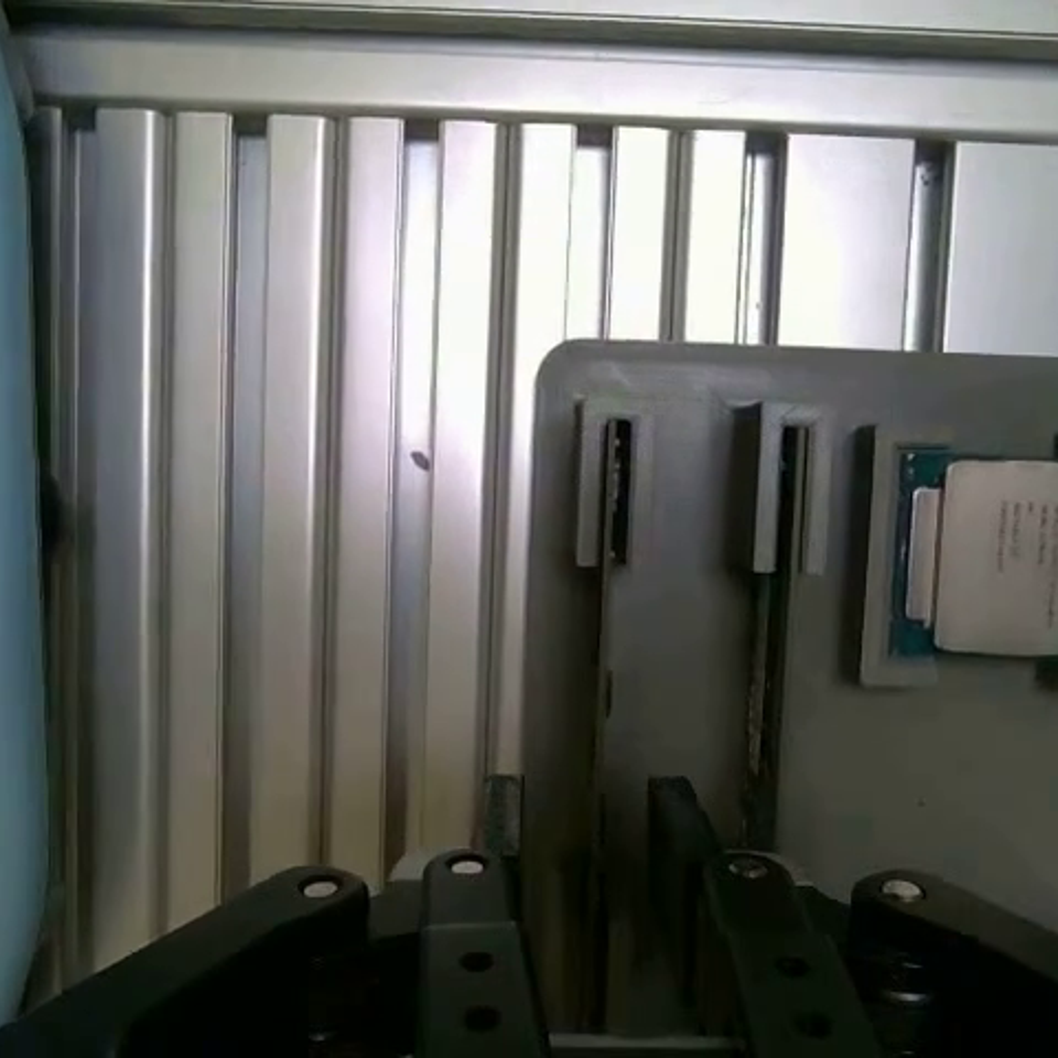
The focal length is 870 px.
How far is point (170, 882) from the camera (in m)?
0.214
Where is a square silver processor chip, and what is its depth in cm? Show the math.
Pixel: (1028, 527)
Endpoints: (1017, 656), (1031, 460)
Size in pixels = sqrt((1031 - 1017)^2 + (656 - 460)^2) = 196 px
Real size: about 4.3 cm
Depth = focal length * real size / size in pixels = 870 * 4.3 / 196 = 19.1 cm
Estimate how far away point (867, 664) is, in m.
0.192
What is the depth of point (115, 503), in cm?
20.9
